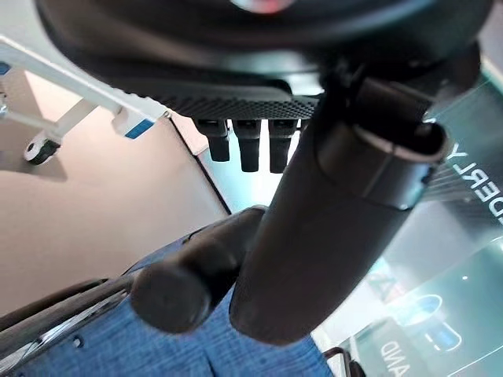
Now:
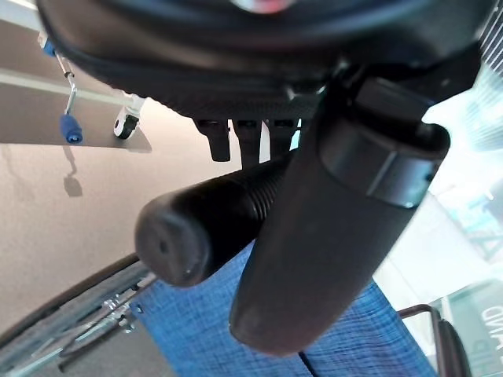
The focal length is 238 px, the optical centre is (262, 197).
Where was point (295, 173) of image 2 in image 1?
on the gripper
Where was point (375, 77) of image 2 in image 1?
on the gripper
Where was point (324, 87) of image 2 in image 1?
on the gripper
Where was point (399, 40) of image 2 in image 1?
on the gripper
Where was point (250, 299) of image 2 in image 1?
on the gripper
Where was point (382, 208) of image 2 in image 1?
on the gripper
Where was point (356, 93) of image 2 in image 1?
on the gripper
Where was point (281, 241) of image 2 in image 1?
on the gripper
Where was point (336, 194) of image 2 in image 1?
on the gripper
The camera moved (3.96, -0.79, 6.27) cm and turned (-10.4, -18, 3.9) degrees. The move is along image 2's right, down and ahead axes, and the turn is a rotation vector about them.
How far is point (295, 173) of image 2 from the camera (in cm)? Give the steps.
Same point in image 1: it moves with the camera, so can't triangulate
Depth ≈ 5.5 cm
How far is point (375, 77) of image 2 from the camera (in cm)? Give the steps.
Same point in image 1: it moves with the camera, so can't triangulate
Depth ≈ 4.6 cm
